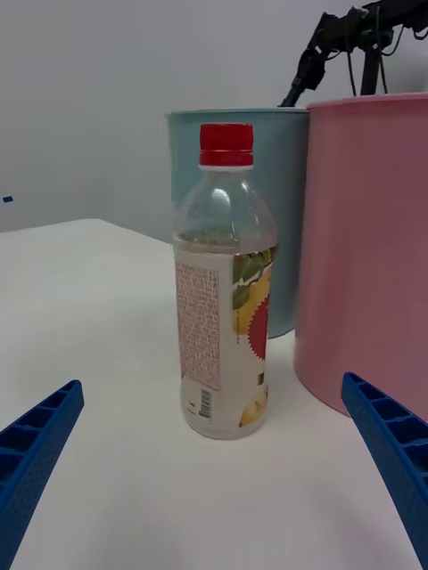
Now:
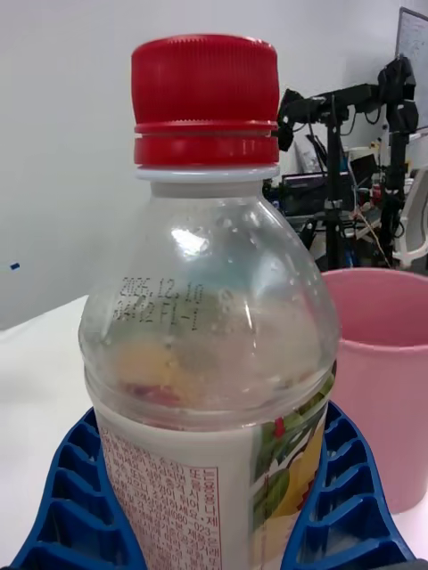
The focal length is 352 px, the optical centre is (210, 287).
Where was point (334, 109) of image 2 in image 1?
[378, 23]
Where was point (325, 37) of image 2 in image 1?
hidden
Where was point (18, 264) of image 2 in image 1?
[12, 197]
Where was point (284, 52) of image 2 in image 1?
hidden
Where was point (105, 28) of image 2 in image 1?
out of view
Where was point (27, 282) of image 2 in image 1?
[19, 219]
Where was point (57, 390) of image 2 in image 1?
[12, 283]
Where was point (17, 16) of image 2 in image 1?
out of view
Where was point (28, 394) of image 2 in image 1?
out of view
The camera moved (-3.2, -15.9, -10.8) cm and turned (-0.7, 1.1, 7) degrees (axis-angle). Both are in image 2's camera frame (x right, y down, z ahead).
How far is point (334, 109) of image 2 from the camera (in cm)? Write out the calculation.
In image 1: (378, 23)
Lens distortion: too large to triangulate
Depth by eye: about 78.7 cm
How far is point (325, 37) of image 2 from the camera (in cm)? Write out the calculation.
In image 1: hidden, so can't triangulate
Depth by eye: about 237.0 cm
